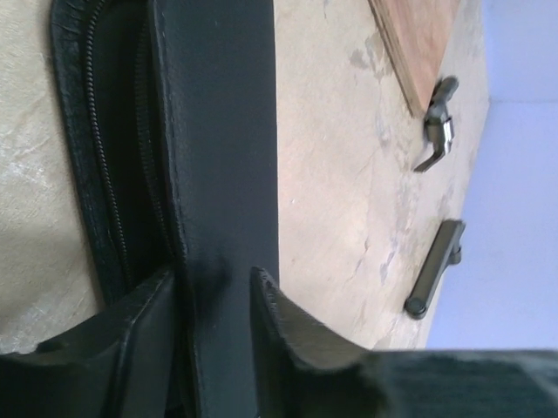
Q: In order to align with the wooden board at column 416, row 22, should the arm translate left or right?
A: My answer: right.
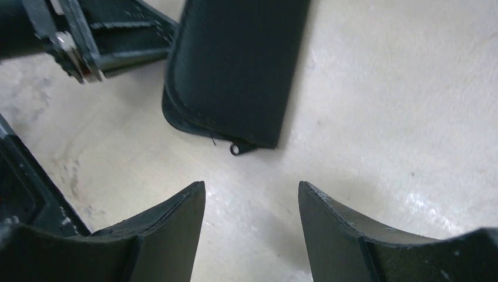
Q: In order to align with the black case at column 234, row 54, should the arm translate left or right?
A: My answer: left.
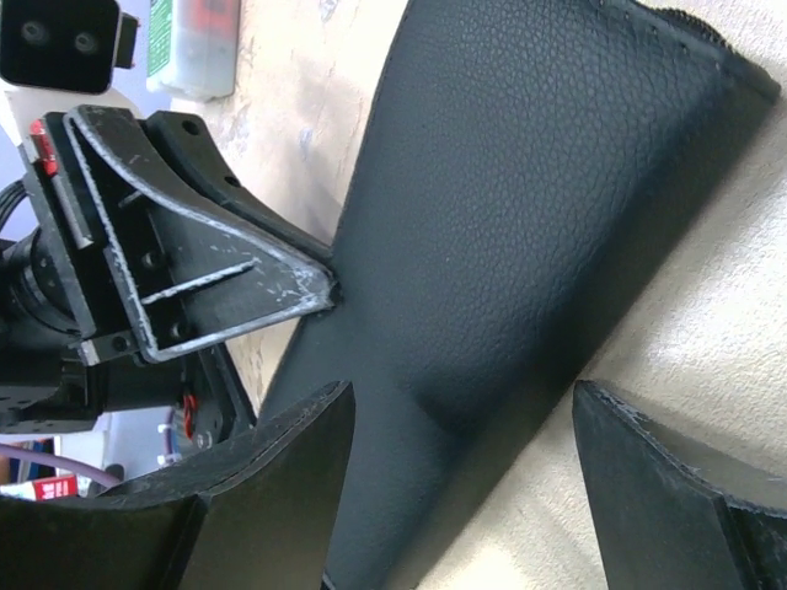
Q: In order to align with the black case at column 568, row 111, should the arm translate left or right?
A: My answer: right.
